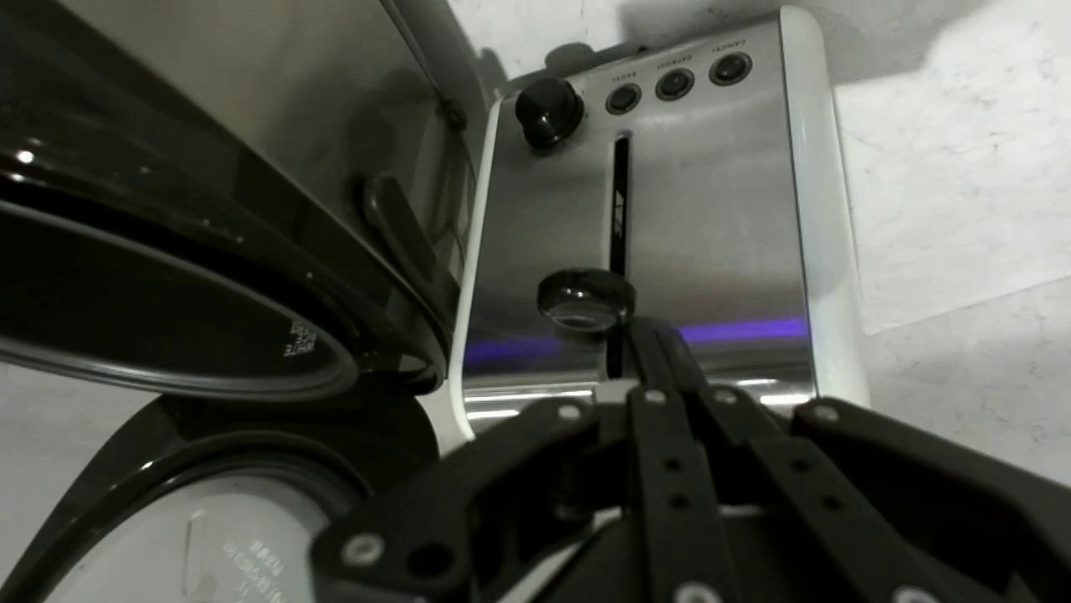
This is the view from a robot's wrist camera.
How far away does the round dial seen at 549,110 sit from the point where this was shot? about 26 cm
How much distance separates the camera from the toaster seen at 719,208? about 22 cm
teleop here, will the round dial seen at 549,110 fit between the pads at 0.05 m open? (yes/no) yes
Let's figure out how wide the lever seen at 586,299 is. about 3 cm
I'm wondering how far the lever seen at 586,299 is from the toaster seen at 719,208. about 6 cm
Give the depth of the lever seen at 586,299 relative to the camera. about 20 cm
